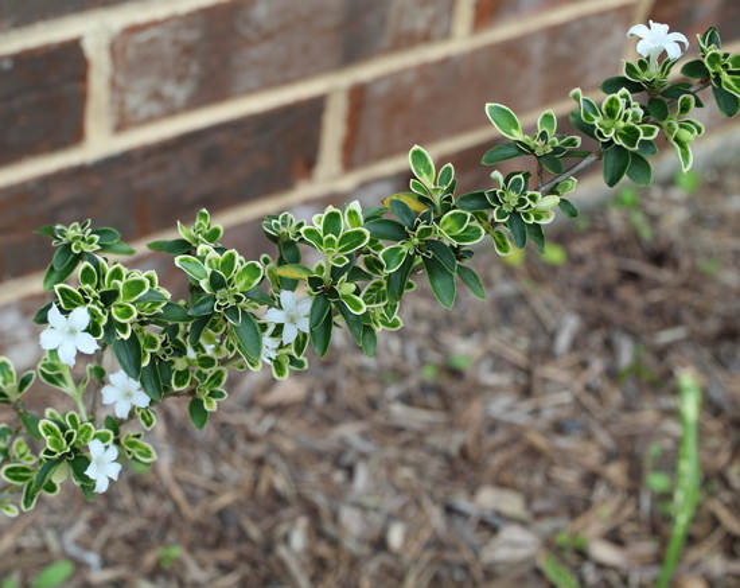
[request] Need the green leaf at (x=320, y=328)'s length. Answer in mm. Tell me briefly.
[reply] 19 mm or so.
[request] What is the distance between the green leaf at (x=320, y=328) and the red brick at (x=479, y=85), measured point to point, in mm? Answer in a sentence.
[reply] That's roughly 462 mm.
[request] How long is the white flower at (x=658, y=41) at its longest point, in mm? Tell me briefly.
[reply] Best guess, 19 mm.
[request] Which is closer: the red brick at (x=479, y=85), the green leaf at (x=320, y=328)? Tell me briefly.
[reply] the green leaf
